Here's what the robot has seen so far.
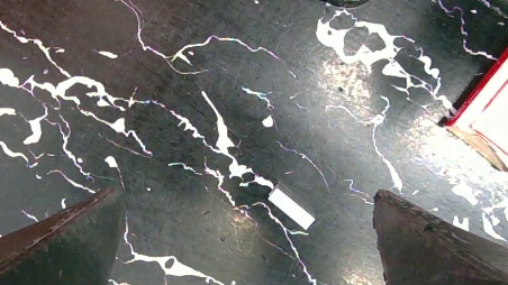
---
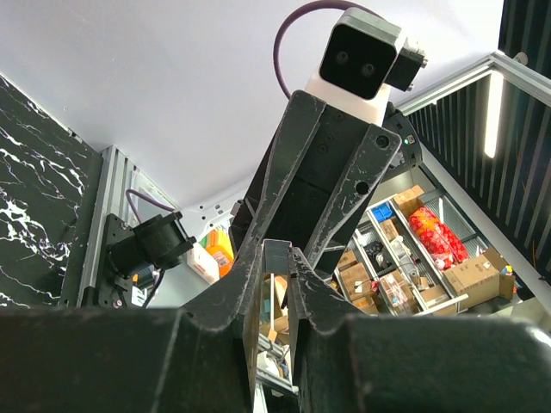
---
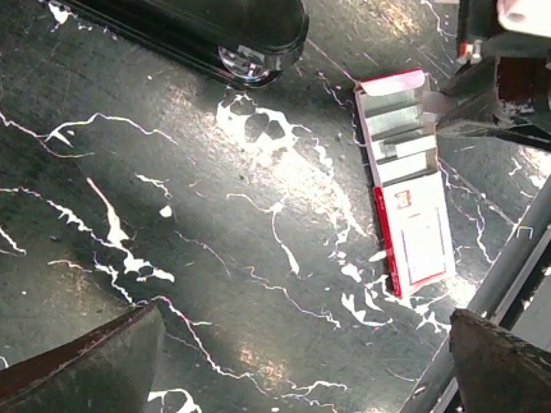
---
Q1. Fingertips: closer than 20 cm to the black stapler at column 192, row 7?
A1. yes

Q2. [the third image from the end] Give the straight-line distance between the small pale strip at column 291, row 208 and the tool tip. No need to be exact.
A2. about 8 cm

